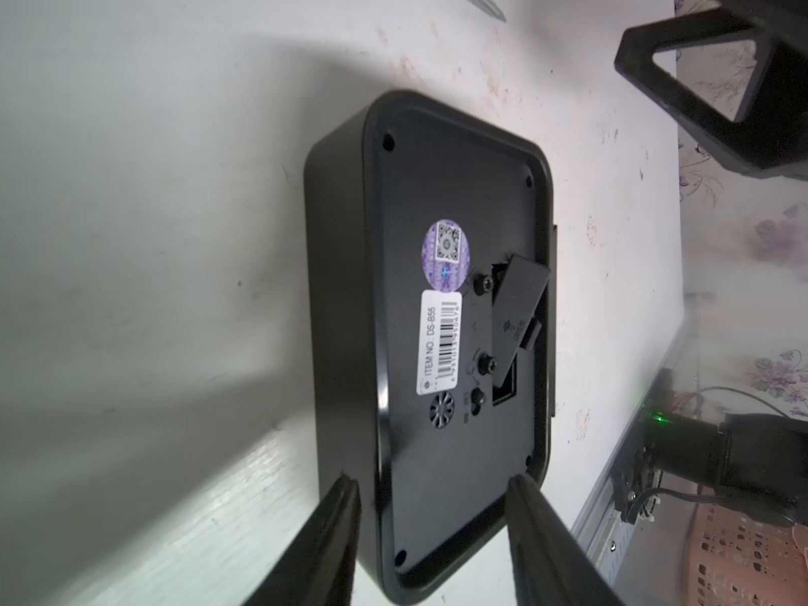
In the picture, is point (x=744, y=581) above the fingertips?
no
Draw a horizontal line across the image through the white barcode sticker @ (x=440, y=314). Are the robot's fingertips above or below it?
below
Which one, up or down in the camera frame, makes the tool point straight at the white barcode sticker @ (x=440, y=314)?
up
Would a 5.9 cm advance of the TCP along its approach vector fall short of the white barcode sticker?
no
